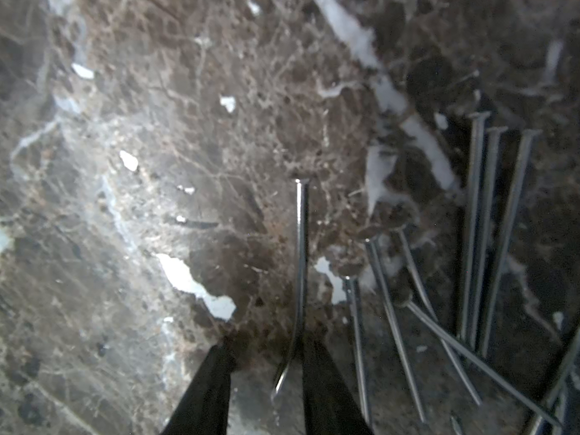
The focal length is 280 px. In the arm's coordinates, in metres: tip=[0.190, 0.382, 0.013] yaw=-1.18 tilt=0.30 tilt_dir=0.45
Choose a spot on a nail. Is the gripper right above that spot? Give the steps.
Nail: at (372, 249)
Going straight down, the gripper lands at: (264, 349)
Error right in the image ≈ 0.034 m
Error up in the image ≈ 0.035 m
Image right, in the arm's axes = (cos(yaw), sin(yaw)) = (cos(-1.18), sin(-1.18)) = (0.381, -0.925)
Image up, in the arm's axes = (-sin(yaw), cos(yaw)) = (0.925, 0.381)
Move = error right × image right + error up × image up = 0.034 × (0.381, -0.925) + 0.035 × (0.925, 0.381) = (0.045, -0.018) m
Goal = tip + move = (0.190, 0.382) + (0.045, -0.018) = (0.235, 0.364) m
Distance to move = √(0.045² + (-0.018)²) = 0.048 m
Lined up (within 0.02 m)? 0.048 ≥ 0.02, so no
